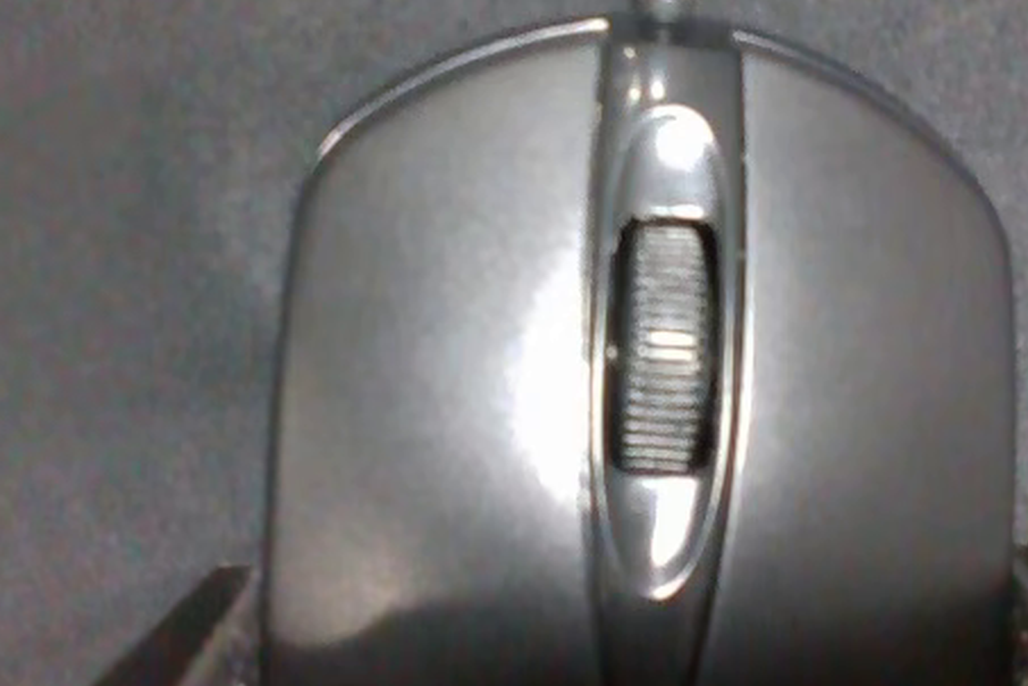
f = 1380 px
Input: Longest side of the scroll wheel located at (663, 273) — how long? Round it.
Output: 2 centimeters
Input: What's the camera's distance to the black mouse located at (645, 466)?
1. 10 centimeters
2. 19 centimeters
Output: 1. 10 centimeters
